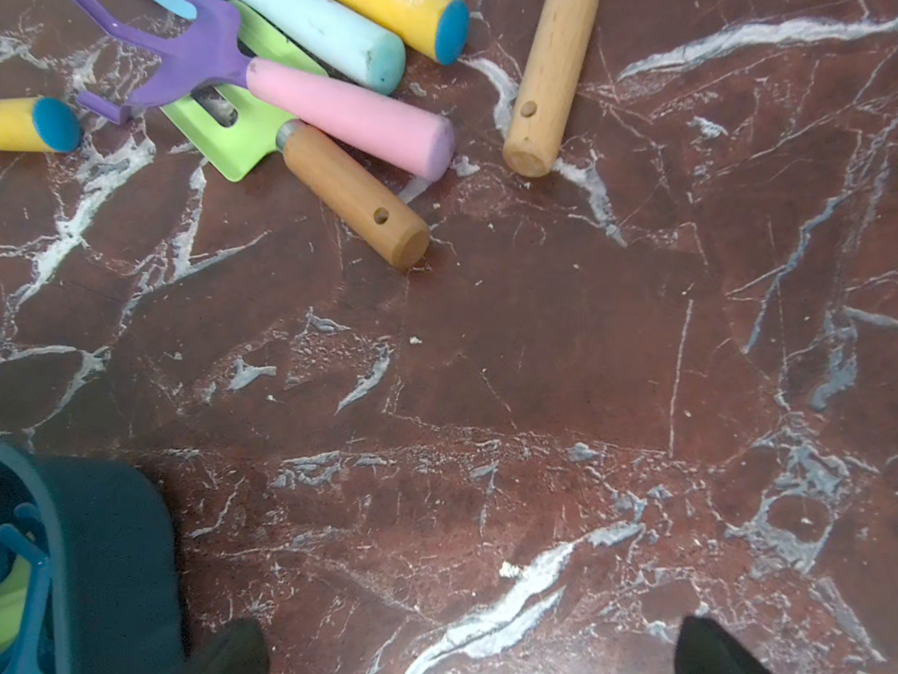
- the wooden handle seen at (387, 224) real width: 0.022 metres
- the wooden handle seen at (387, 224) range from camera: 0.202 metres
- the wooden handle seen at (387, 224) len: 0.090 metres
